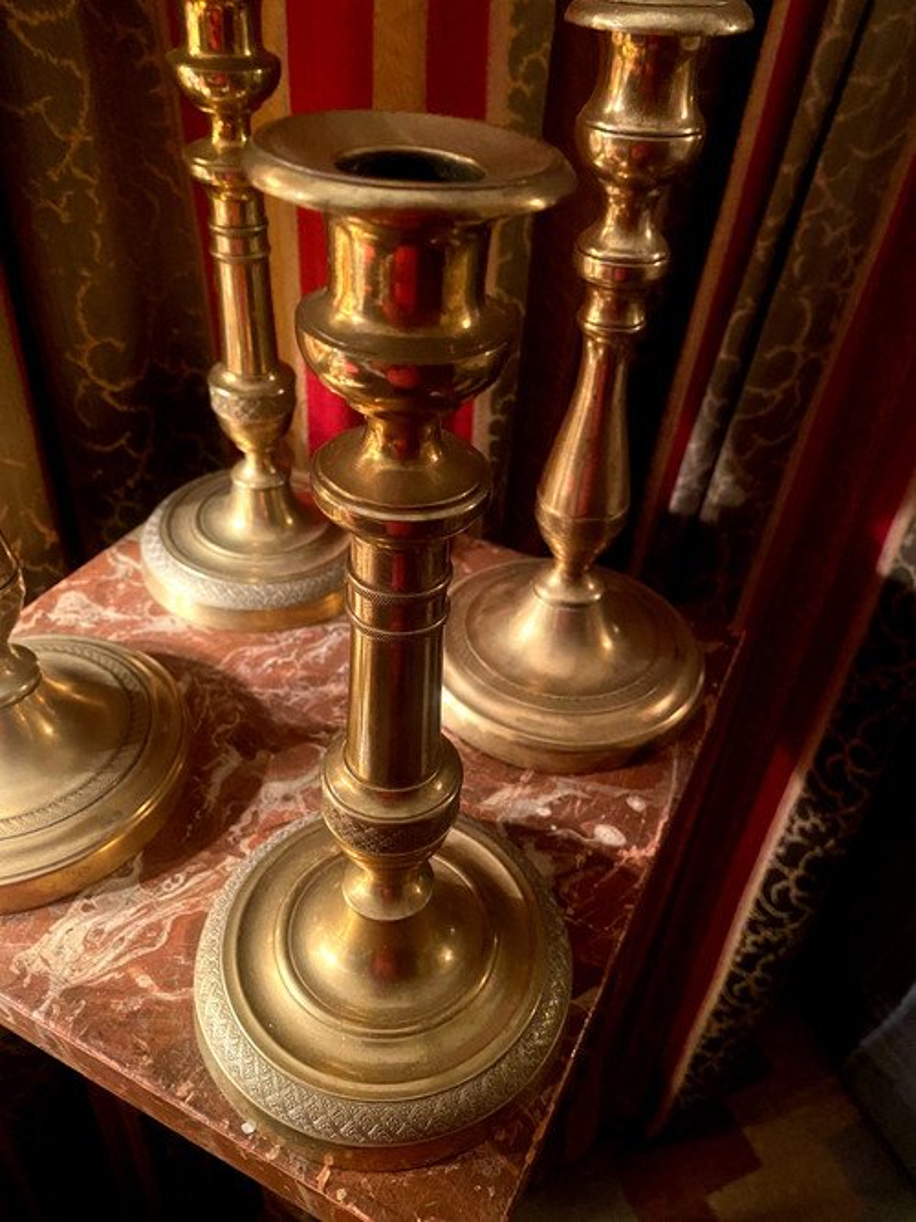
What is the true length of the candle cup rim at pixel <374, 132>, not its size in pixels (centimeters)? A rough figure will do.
7 centimetres

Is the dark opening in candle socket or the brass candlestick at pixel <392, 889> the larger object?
the brass candlestick

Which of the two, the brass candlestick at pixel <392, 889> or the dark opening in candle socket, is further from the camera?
the brass candlestick

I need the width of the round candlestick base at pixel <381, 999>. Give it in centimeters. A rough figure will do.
11 centimetres

